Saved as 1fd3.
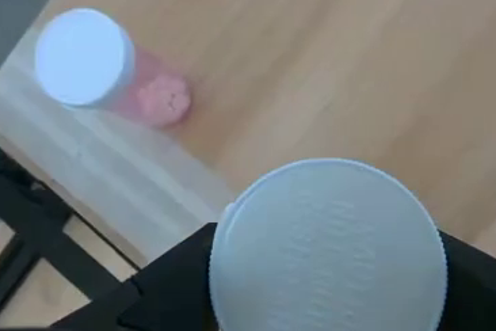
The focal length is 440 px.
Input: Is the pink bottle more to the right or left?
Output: left
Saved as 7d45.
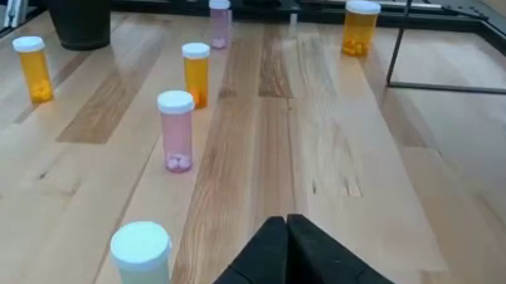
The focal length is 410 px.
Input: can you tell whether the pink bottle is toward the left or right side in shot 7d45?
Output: left
